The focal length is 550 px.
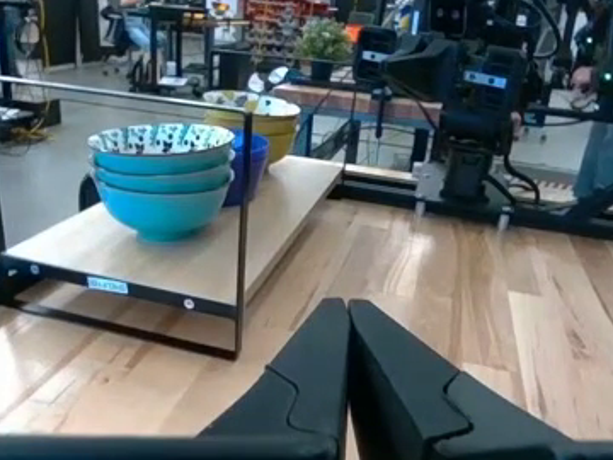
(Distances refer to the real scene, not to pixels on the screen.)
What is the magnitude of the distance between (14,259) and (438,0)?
0.47 m

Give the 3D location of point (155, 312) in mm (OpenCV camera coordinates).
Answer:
(-124, 68, 452)

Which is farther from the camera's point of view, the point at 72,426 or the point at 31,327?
the point at 31,327

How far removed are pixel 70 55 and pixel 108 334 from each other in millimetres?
4084

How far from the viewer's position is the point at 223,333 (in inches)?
16.93

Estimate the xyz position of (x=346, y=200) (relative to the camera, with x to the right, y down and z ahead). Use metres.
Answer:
(0.055, -0.041, 0.762)

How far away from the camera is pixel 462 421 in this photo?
0.201 ft

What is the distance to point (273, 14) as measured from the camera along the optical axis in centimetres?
367.6

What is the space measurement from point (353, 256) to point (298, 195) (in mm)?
97

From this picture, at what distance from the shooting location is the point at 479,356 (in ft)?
1.43

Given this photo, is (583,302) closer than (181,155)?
No

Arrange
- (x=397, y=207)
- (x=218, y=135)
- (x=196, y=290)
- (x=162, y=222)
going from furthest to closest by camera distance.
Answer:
(x=397, y=207) > (x=218, y=135) > (x=162, y=222) > (x=196, y=290)

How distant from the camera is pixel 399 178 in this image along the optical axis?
82.5cm

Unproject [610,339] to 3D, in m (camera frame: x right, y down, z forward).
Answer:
(0.263, 0.095, 0.475)

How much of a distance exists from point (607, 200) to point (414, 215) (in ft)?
0.79

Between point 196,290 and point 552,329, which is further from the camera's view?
point 552,329

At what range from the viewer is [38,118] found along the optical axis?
4.08m

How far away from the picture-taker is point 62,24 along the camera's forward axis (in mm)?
3861

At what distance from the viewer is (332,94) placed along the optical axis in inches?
70.63

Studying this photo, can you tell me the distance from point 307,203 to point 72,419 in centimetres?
34.3

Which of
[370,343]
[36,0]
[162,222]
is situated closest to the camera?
[370,343]

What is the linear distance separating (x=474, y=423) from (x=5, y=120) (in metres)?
4.40

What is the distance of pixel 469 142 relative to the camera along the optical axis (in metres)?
0.71
